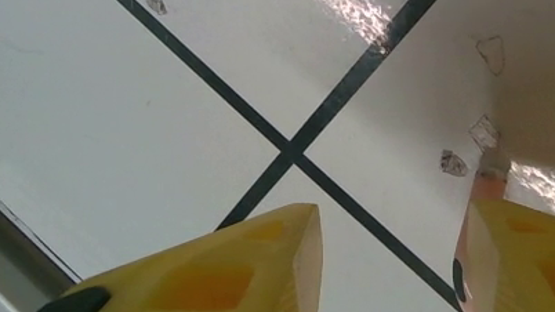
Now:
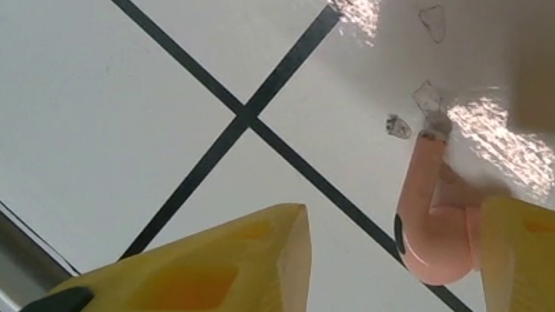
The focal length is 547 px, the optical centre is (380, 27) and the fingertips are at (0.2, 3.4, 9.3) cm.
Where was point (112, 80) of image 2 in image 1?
[152, 115]
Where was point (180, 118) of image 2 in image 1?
[221, 154]
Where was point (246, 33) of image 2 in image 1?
[292, 67]
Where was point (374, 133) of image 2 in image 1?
[428, 170]
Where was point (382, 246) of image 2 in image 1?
[437, 293]
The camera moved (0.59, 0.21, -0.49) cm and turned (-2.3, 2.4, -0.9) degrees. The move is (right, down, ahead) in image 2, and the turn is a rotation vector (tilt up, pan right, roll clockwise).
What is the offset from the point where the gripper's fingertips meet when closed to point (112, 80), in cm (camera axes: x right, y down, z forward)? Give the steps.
In image 1: (152, 115)
Lens distortion: small, but there's too little parallax to triangulate reliably
Depth ≈ 13.8 cm
Right of the camera = (x − centre x) × depth ÷ focal length = (112 − 380) × 13.8 ÷ 547 = -6.8 cm
Down from the camera = (y − centre y) × depth ÷ focal length = (80 − 27) × 13.8 ÷ 547 = 1.3 cm
From the fingertips = (right, down, depth) − fingertips = (-6.8, 1.3, 13.8) − (0.2, 3.4, 9.3) = (-7.0, -2.1, 4.5) cm
Would closing now pinch that exact spot? no
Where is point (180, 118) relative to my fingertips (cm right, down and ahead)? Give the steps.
In image 1: (221, 154)
Lens distortion: small, but there's too little parallax to triangulate reliably
Depth ≈ 13.5 cm
Right of the camera = (x − centre x) × depth ÷ focal length = (180 − 380) × 13.5 ÷ 547 = -4.9 cm
Down from the camera = (y − centre y) × depth ÷ focal length = (118 − 27) × 13.5 ÷ 547 = 2.2 cm
From the fingertips = (right, down, depth) − fingertips = (-4.9, 2.2, 13.5) − (0.2, 3.4, 9.3) = (-5.1, -1.2, 4.2) cm
Would closing now pinch that exact spot? no
